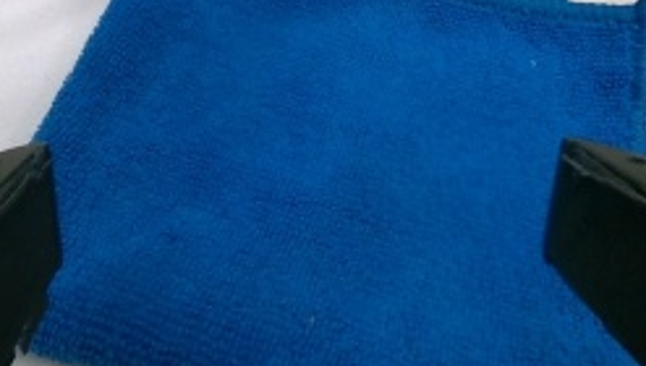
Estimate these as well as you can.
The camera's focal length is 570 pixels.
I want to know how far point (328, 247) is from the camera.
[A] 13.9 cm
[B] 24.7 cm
[A] 13.9 cm
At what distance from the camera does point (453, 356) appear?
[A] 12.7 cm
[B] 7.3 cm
[A] 12.7 cm
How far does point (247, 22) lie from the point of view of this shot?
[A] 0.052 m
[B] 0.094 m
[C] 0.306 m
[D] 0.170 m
[D] 0.170 m
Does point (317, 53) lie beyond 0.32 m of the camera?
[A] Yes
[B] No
[B] No
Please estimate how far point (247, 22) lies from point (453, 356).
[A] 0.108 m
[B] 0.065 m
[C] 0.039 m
[A] 0.108 m
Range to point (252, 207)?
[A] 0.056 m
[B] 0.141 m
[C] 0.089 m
[B] 0.141 m
